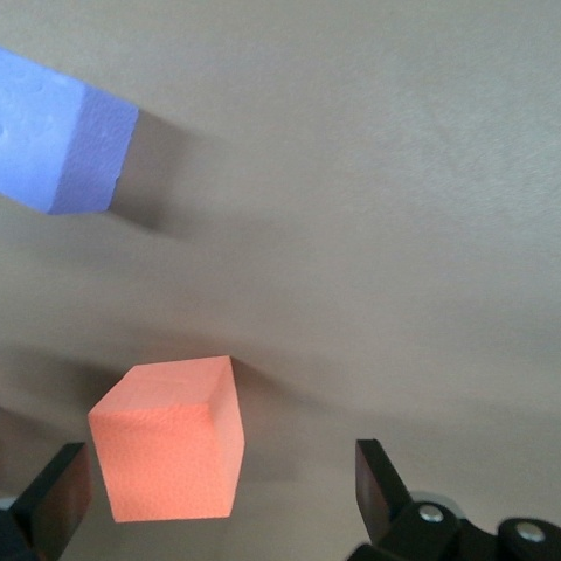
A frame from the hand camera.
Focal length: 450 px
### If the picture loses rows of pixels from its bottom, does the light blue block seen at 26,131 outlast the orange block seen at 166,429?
yes

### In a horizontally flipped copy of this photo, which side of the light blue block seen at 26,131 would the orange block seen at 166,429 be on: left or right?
left

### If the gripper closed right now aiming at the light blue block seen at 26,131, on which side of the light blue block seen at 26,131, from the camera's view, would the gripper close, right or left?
right

